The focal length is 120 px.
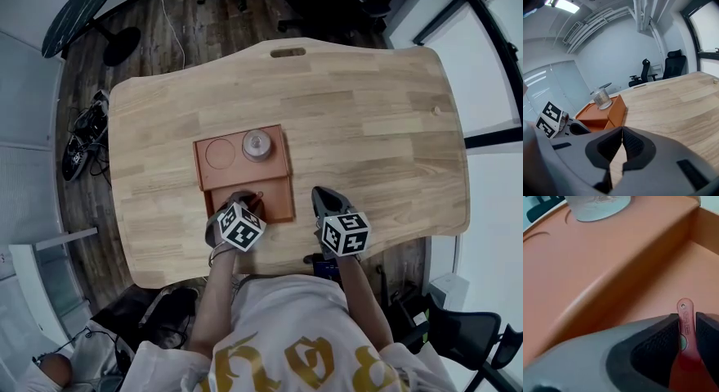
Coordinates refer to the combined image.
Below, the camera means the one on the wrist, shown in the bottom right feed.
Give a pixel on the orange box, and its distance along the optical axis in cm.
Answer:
(664,234), 8.6 cm

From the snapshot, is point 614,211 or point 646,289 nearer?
point 614,211

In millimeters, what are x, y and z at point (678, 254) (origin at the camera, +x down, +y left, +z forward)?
(-46, -67, 135)

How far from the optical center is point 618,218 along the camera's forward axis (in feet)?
0.34

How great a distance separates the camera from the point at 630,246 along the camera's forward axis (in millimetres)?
85

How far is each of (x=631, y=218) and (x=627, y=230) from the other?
1.6 centimetres

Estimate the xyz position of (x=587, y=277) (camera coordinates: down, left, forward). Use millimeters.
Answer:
(-10, 22, 87)

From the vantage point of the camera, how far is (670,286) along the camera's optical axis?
0.12 metres

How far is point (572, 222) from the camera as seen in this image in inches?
4.86

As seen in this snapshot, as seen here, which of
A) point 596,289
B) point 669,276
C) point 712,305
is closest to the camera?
point 596,289

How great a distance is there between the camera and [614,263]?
0.275 ft

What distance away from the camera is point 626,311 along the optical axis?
0.13 metres

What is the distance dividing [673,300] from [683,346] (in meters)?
0.04

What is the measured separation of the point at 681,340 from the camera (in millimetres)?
101

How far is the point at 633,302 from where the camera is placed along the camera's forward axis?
0.13 meters

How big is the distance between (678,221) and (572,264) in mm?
90

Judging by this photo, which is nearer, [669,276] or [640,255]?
[640,255]

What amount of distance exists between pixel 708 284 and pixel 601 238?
113 mm
